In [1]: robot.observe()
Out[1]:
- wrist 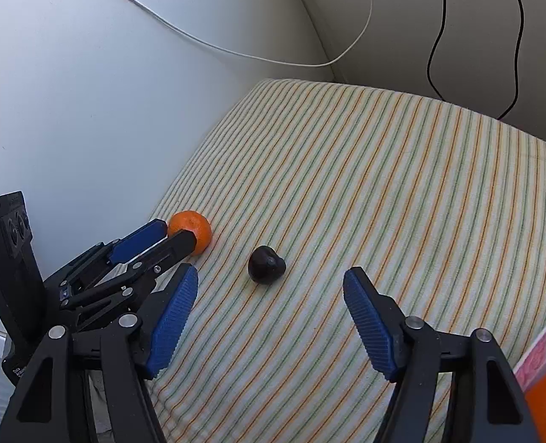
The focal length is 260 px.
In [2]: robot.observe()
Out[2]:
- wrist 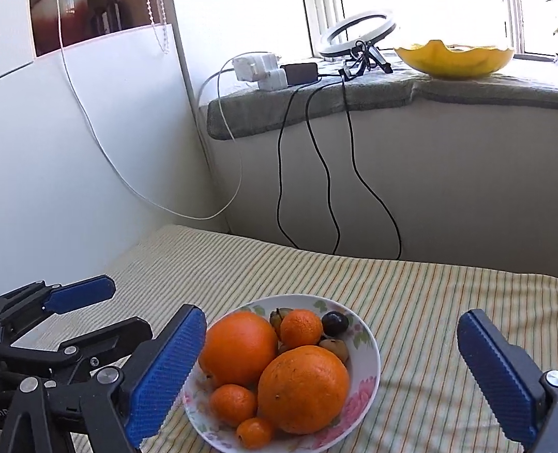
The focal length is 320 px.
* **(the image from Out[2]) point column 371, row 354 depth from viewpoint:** 0.24 metres.
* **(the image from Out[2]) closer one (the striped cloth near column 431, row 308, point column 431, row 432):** Point column 431, row 432.
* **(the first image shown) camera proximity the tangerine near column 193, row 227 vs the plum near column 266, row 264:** The plum.
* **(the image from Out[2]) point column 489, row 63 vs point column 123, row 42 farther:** Point column 123, row 42.
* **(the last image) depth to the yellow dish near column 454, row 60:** 0.36 metres.
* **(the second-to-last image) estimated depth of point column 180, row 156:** 0.28 metres.
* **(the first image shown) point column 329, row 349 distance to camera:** 0.13 metres.
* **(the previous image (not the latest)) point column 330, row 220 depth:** 0.17 metres.
